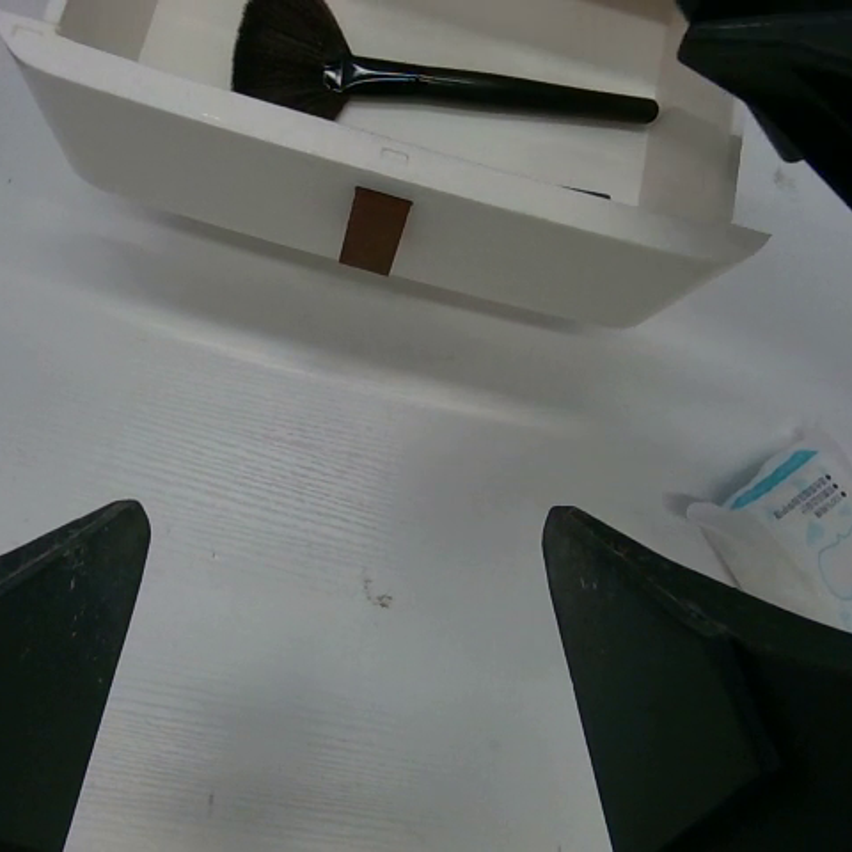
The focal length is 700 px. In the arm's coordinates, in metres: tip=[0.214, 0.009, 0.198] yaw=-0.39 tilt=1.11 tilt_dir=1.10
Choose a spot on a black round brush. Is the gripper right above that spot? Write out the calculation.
Black round brush: at (293, 61)
Where the gripper would land: (299, 559)
Gap right in the image: about -0.013 m
Gap up in the image: about 0.199 m
Image right, in the arm's axes = (cos(yaw), sin(yaw)) = (cos(-0.39), sin(-0.39)) = (0.925, -0.380)
Image up, in the arm's axes = (-sin(yaw), cos(yaw)) = (0.380, 0.925)
Move = gap right * image right + gap up * image up = -0.013 * (0.925, -0.380) + 0.199 * (0.380, 0.925) = (0.064, 0.189) m
New position = tip + move = (0.214, 0.009) + (0.064, 0.189) = (0.278, 0.198) m
Distance to move = sqrt(0.064^2 + 0.189^2) = 0.200 m
Lined up (within 0.02 m)? 0.200 >= 0.02, so no
